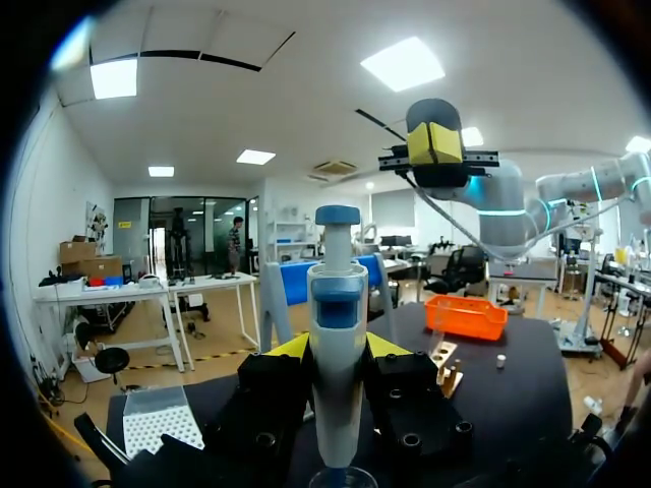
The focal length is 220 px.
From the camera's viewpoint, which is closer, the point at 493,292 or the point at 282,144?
the point at 493,292

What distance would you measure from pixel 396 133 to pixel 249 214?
4.657 metres

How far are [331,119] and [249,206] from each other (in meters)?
4.211

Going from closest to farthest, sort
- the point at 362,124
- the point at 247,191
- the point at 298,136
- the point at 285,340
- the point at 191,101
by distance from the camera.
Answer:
the point at 285,340 → the point at 191,101 → the point at 362,124 → the point at 298,136 → the point at 247,191

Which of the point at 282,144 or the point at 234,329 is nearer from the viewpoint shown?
the point at 234,329

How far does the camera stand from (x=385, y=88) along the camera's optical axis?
1728 mm

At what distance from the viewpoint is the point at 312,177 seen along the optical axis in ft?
16.500

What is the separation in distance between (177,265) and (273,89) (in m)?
2.505

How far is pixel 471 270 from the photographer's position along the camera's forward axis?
288.2 centimetres

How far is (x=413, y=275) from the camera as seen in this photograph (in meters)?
4.803

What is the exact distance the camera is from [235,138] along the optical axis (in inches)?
107.50

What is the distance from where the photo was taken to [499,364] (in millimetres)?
366

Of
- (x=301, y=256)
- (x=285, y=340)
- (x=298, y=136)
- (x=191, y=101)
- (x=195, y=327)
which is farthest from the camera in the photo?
(x=301, y=256)

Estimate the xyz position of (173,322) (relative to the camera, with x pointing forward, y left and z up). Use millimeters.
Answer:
(2216, 2200, -931)

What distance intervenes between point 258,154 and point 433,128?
3.853 metres

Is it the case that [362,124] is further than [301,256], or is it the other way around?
[301,256]

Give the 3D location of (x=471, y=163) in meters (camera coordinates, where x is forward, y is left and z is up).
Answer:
(0.177, -0.140, 0.094)

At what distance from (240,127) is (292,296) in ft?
9.988

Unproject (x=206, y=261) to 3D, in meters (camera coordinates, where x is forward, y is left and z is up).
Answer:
(5.085, 3.459, -0.203)

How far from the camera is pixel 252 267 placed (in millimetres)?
5970

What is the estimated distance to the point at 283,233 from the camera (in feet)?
16.839

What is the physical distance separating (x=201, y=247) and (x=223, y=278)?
409.1cm

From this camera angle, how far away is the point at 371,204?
657.8cm
